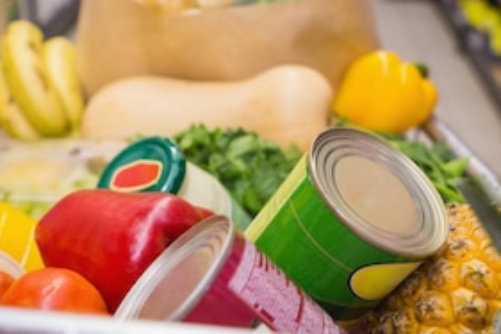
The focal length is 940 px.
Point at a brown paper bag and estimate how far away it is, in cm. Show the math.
Position in the image: (221, 29)
Endpoints: (75, 36), (375, 22)
Size in the image = sqrt((375 - 75)**2 + (36 - 22)**2) = 300 px
Real size ~ 23.7 cm
Depth = focal length * real size / size in the image = 940 * 23.7 / 300 = 74.3 cm
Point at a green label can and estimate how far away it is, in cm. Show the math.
Position in the image: (352, 222)
Endpoints: (286, 272), (419, 168)
Size in the image = sqrt((419 - 286)**2 + (272 - 168)**2) = 169 px
Real size ~ 8.2 cm
Depth = focal length * real size / size in the image = 940 * 8.2 / 169 = 45.6 cm
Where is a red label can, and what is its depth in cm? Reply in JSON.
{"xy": [245, 302], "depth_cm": 38.3}
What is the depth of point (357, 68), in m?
0.736
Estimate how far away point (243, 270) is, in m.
0.385
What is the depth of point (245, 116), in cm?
71.1
